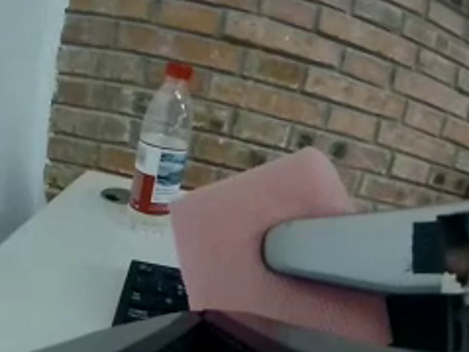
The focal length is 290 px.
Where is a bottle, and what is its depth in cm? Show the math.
Pixel: (167, 124)
Opposite edges: (150, 225), (177, 64)
Apparent span = √((177 - 150)² + (225 - 64)²) = 163 px
True span ≈ 20.5 cm
Distance = focal length · true span / apparent span = 290 · 20.5 / 163 = 36.5 cm
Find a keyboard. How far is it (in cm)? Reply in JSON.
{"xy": [154, 288], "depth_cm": 25.7}
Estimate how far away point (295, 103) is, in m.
0.549
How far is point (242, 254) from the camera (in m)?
0.143
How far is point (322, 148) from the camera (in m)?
0.571
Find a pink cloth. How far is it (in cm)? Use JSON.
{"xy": [222, 223], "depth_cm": 15.1}
